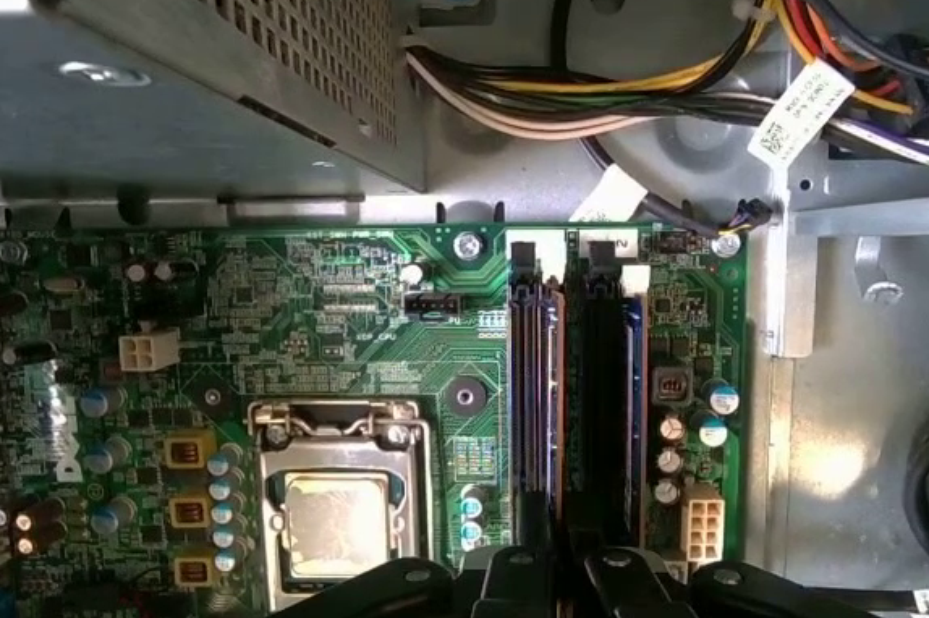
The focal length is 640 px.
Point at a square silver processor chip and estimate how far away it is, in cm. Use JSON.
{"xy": [337, 513], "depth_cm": 18.6}
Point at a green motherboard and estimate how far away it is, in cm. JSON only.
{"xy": [240, 418], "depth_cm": 18.9}
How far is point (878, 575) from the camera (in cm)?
20.7
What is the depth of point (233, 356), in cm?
18.5
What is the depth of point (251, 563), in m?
0.191
